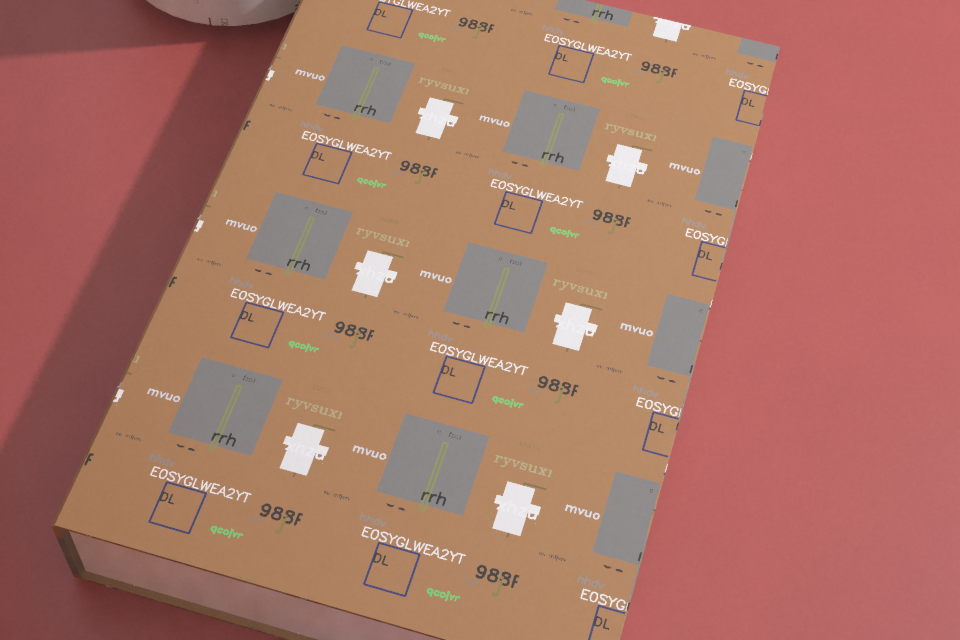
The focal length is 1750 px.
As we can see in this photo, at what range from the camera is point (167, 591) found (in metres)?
0.420

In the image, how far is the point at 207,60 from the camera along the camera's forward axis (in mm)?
512

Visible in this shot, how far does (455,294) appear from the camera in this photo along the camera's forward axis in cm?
43.5

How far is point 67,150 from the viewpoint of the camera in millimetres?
494

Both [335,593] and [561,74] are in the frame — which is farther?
[561,74]

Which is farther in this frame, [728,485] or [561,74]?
[561,74]

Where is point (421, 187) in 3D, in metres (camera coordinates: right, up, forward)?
(-0.015, 0.034, 0.452)

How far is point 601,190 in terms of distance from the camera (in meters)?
0.453

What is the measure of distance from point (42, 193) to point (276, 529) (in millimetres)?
141

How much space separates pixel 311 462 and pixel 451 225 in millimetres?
75

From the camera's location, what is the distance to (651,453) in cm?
41.2

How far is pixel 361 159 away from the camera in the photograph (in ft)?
1.498

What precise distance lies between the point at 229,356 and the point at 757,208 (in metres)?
0.158

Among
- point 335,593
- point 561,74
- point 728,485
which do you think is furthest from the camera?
point 561,74

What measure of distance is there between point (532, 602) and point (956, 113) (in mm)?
211

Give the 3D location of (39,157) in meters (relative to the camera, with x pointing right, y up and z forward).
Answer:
(-0.124, 0.046, 0.492)

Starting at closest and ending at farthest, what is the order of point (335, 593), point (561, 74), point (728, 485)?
point (335, 593) < point (728, 485) < point (561, 74)

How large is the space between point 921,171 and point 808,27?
0.060m

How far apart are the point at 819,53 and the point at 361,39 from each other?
0.139 meters

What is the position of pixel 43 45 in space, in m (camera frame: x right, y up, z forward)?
(-0.128, 0.081, 0.514)

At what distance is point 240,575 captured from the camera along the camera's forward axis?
1.292 ft

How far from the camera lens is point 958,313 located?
0.471 metres
